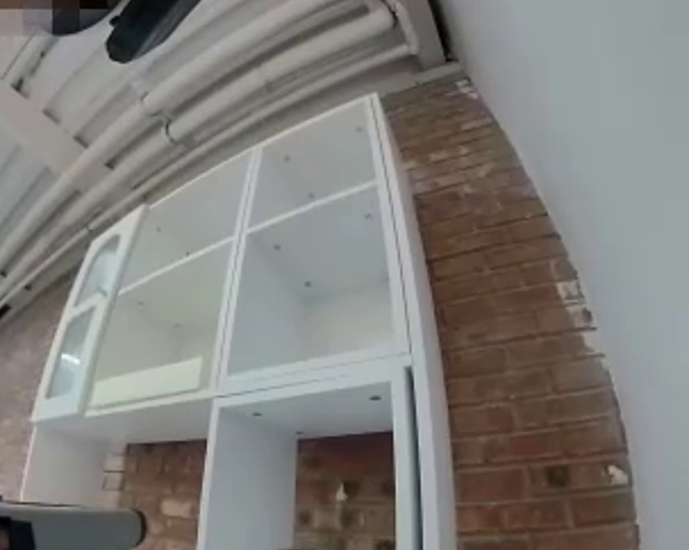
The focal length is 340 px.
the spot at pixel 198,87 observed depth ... 1.389 metres
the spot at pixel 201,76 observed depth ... 1.282 metres
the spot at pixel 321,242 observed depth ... 0.691 metres
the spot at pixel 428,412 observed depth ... 0.339 metres
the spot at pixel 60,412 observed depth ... 0.606 metres
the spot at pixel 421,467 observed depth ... 0.306 metres
